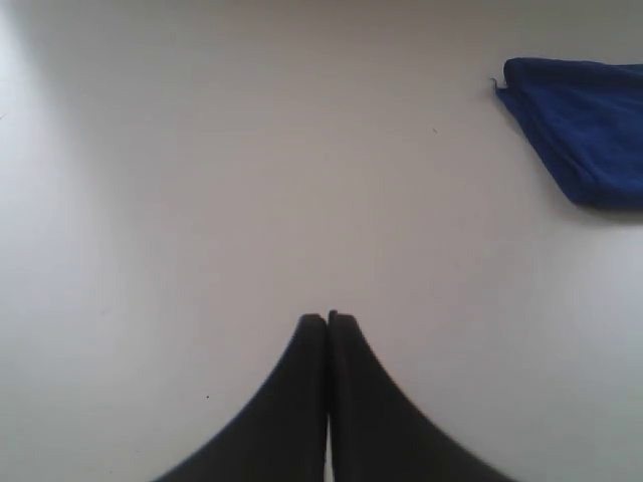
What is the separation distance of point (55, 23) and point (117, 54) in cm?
12.6

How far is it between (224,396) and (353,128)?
0.819 ft

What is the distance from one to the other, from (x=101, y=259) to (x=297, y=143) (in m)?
0.172

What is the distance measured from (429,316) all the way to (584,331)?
82 millimetres

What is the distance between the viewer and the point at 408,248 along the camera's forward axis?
1.032 feet

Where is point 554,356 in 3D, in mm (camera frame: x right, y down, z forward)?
(121, 72, 258)

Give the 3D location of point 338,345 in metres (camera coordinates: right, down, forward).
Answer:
(0.004, 0.025, 0.098)

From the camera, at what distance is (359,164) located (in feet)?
1.243

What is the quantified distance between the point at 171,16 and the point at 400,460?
2.040 ft

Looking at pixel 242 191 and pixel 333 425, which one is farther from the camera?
pixel 242 191

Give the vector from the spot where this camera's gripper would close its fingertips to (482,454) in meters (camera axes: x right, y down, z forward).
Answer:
(0.071, 0.073, 0.103)

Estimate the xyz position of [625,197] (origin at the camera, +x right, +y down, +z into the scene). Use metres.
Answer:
(0.202, -0.014, 0.330)

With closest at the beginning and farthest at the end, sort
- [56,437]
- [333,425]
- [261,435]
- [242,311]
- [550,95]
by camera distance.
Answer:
[261,435]
[333,425]
[56,437]
[242,311]
[550,95]

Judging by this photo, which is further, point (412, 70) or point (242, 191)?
point (412, 70)

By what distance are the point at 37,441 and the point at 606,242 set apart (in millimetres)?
336

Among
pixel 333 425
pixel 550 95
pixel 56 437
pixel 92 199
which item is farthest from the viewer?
pixel 550 95

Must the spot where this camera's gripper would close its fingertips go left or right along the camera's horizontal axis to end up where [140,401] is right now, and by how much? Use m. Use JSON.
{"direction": "left", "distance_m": 0.088}

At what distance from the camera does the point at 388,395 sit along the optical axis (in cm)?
8.1

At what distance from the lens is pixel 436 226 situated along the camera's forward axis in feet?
1.082

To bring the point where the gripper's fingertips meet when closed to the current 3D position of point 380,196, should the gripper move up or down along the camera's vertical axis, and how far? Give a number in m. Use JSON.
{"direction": "up", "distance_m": 0.048}

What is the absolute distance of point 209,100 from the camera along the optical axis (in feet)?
1.476

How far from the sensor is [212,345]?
26.3cm

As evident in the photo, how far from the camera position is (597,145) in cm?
37.4

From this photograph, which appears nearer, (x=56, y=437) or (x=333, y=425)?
(x=333, y=425)

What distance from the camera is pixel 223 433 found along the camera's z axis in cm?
7.0

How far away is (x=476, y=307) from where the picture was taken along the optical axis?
0.924 ft

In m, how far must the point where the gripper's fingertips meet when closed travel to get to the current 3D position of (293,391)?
0.038
